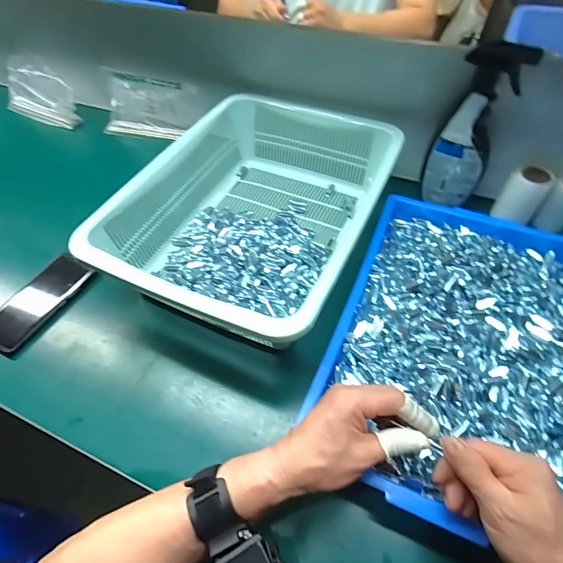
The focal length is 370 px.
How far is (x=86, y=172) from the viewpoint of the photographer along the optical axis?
911 mm

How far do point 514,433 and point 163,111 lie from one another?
0.797 meters

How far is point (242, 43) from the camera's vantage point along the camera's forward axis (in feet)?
2.482

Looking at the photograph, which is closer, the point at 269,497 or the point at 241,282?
the point at 269,497

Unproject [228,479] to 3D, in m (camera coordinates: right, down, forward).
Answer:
(-0.045, 0.167, 0.313)

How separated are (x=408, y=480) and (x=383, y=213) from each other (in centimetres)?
36.6

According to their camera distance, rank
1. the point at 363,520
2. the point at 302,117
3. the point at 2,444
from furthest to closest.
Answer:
the point at 2,444, the point at 302,117, the point at 363,520

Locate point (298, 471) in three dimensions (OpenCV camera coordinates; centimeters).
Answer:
(1.4, 15.8, 30.7)

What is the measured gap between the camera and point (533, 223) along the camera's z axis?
60.3 centimetres

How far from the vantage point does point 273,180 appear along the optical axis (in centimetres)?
70.1

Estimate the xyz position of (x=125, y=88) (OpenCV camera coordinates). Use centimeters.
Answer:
(-32.1, -39.6, 76.0)

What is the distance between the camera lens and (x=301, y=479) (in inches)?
12.07

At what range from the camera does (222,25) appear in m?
0.746

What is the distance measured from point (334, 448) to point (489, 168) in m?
0.506

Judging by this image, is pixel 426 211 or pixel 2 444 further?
pixel 2 444

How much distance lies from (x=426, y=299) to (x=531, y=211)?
283 mm

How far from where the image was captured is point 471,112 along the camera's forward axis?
0.519 metres

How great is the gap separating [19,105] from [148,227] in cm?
63.5

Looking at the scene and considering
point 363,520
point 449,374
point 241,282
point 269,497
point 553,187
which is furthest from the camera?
point 553,187

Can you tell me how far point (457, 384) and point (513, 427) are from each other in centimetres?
6.5

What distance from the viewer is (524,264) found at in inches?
20.42

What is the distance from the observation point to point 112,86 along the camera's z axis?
0.768 meters
